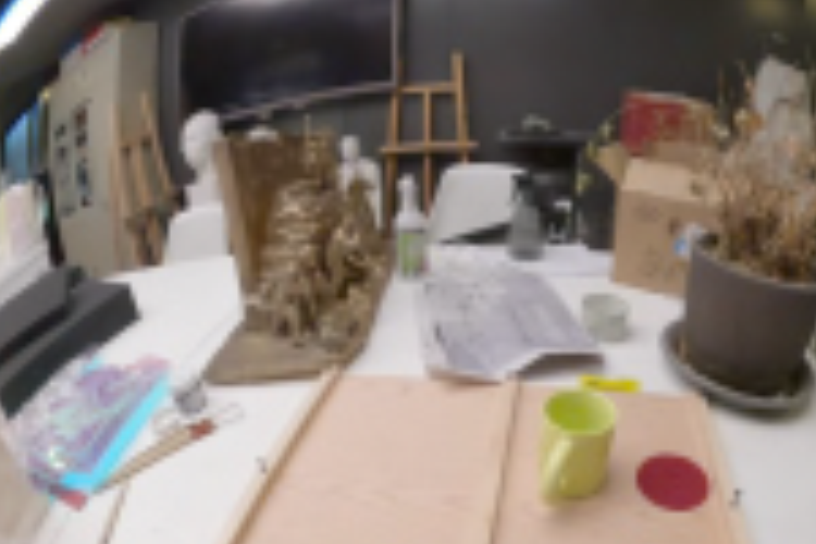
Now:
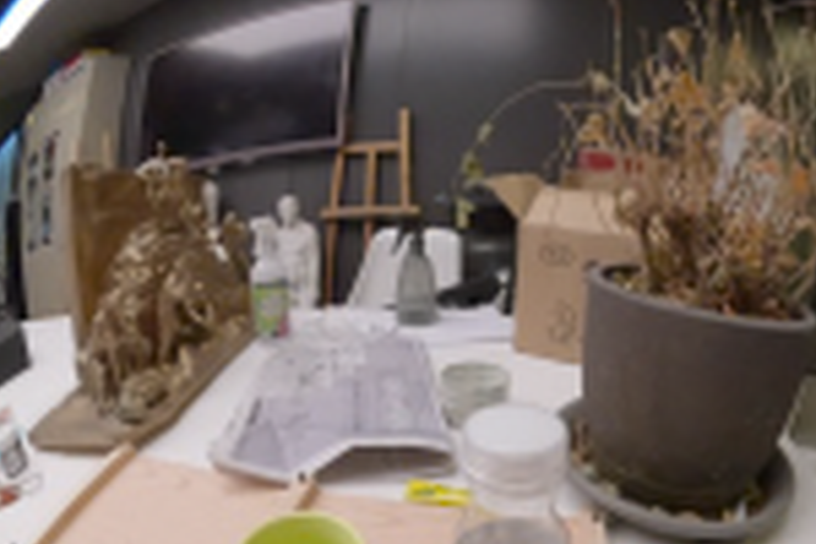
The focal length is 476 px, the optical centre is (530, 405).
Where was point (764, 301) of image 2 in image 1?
[798, 269]
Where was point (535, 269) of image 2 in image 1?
[630, 223]
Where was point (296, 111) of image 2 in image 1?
[346, 58]
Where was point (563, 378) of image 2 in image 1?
[652, 304]
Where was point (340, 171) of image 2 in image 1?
[396, 111]
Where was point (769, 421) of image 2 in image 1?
[799, 343]
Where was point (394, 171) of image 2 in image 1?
[449, 109]
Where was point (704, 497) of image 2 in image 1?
[761, 386]
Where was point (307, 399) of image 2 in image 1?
[475, 322]
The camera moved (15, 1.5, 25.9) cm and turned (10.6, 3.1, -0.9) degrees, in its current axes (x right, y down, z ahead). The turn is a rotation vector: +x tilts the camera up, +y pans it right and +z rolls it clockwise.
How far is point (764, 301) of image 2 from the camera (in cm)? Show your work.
In image 1: (798, 269)
Lens distortion: too large to triangulate
Depth ~ 37.7 cm
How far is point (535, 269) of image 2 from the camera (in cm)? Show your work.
In image 1: (630, 223)
Lens distortion: too large to triangulate
Depth ~ 71.5 cm
